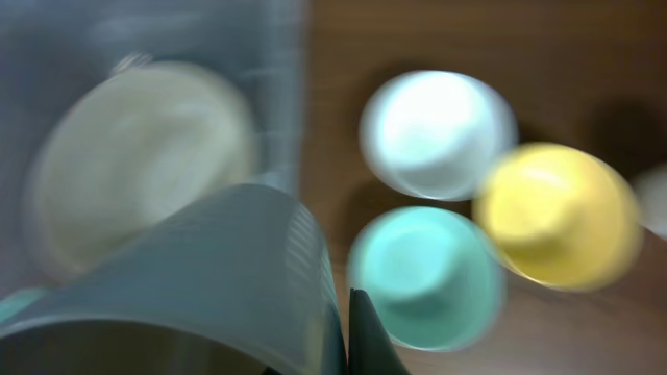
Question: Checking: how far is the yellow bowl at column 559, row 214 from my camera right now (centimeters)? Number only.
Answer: 32.6

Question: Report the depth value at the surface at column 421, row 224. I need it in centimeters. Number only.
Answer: 32.9

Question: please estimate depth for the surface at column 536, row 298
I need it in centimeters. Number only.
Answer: 31.9

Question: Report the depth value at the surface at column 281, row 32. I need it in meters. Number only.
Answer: 0.372

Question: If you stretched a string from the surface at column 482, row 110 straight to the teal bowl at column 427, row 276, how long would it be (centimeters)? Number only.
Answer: 17.0

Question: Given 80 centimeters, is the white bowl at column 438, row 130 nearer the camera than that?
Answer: Yes

